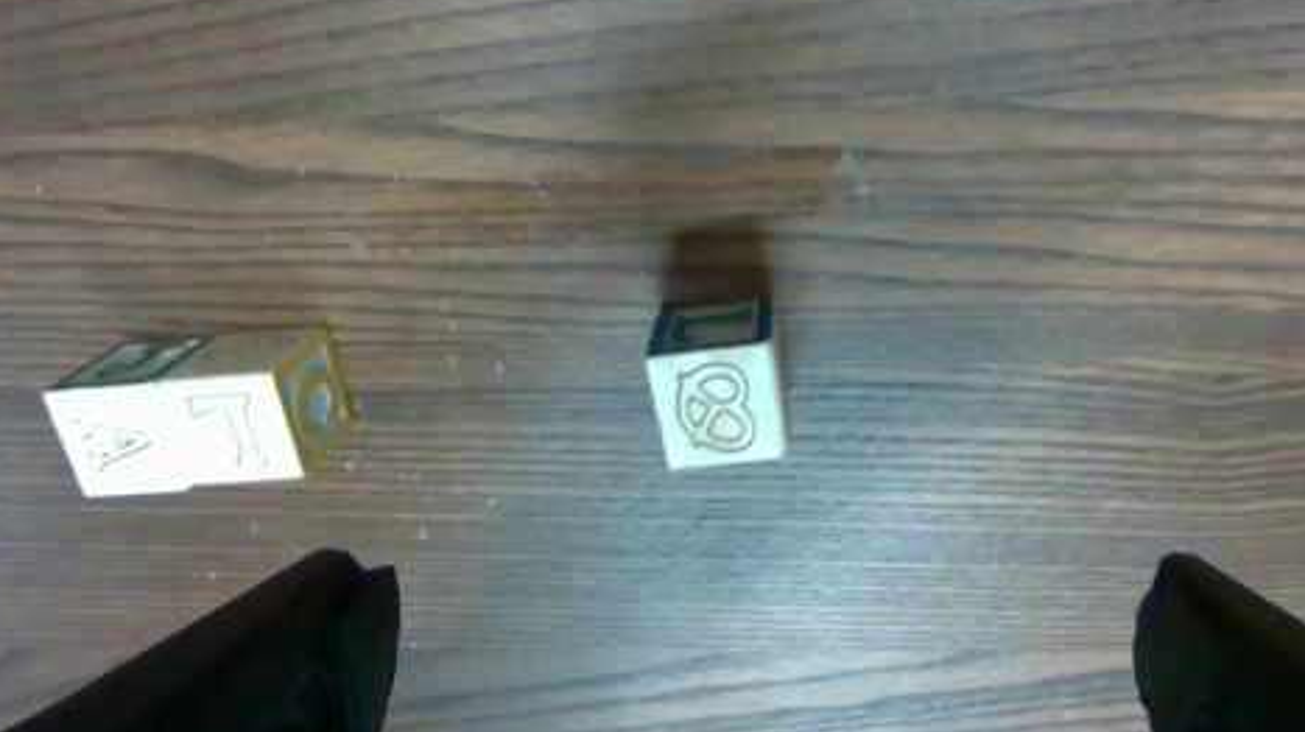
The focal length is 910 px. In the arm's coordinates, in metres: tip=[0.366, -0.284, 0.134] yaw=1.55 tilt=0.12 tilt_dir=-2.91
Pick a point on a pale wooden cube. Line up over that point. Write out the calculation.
Pale wooden cube: at (713, 342)
Going straight down, the gripper lands at: (747, 235)
Offset right in the image ≈ -0.007 m
Offset up in the image ≈ -0.018 m
Image right, in the arm's axes = (cos(yaw), sin(yaw)) = (cos(1.55), sin(1.55)) = (0.021, 1.000)
Image up, in the arm's axes = (-sin(yaw), cos(yaw)) = (-1.000, 0.021)
Move = offset right × image right + offset up × image up = -0.007 × (0.021, 1.000) + (-0.018) × (-1.000, 0.021) = (0.018, -0.007) m
New position = tip + move = (0.366, -0.284) + (0.018, -0.007) = (0.384, -0.291) m
Length of the move = √(0.018² + (-0.007)²) = 0.019 m
Lined up before the move (within 0.02 m)? 0.019 < 0.02, so yes
